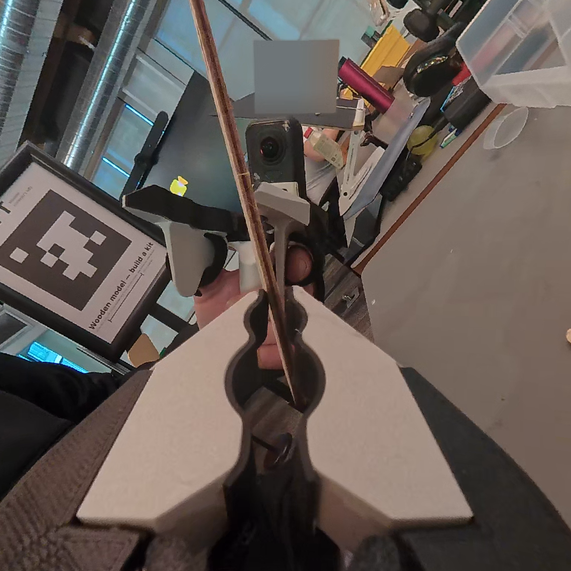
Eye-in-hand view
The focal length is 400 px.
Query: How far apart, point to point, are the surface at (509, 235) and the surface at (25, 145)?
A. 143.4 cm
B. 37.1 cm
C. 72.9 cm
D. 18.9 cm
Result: C.
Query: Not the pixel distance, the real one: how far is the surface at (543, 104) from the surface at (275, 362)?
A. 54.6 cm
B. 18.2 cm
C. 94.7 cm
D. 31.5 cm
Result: D.
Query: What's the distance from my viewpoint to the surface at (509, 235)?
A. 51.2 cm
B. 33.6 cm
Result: B.
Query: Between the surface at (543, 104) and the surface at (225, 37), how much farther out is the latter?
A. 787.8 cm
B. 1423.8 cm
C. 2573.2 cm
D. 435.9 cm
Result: D.
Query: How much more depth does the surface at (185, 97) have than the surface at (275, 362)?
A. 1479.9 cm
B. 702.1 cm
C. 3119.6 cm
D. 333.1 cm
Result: D.
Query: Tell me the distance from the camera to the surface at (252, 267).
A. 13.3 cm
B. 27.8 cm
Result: B.
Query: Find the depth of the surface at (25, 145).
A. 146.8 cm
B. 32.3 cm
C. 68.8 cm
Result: C.
